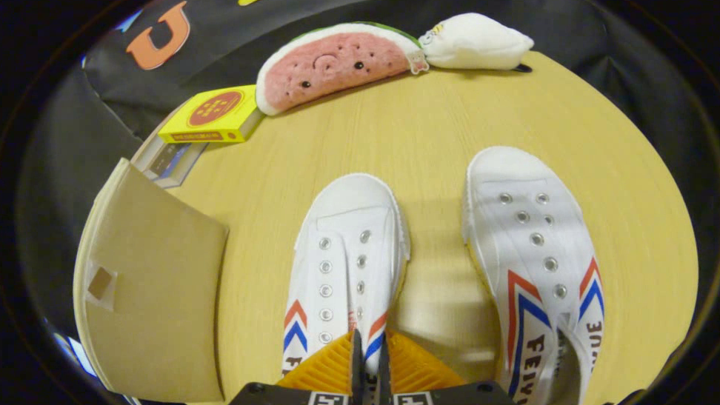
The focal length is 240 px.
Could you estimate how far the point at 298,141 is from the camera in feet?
1.112

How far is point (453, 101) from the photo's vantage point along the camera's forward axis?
0.278 m

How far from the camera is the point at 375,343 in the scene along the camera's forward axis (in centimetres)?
10.9

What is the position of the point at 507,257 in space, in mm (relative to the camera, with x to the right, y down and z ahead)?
(85, 35, 116)

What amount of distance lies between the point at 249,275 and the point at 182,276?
0.076 meters

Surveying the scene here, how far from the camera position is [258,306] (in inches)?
7.49

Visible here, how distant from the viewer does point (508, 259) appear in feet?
0.377

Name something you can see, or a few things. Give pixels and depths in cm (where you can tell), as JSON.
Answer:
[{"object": "wooden desk", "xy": [430, 131], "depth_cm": 25.3}, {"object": "storage box", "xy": [150, 294]}, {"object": "small yellow box", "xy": [210, 117], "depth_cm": 39.4}, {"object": "white plush", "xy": [476, 42]}, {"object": "watermelon plush", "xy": [332, 64], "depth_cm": 31.6}]

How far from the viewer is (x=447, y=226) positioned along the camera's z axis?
0.177 meters

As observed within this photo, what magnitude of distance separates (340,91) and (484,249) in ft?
1.298

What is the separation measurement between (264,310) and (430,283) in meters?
0.151

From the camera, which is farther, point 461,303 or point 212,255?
point 212,255

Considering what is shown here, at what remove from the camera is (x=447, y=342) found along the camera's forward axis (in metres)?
0.127

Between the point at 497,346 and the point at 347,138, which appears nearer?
the point at 497,346

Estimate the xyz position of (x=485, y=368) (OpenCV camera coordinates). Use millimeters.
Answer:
(83, 126, 104)

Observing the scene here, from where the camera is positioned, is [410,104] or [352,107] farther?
[352,107]

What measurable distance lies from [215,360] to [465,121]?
1.393ft

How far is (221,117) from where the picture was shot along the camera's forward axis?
392 mm
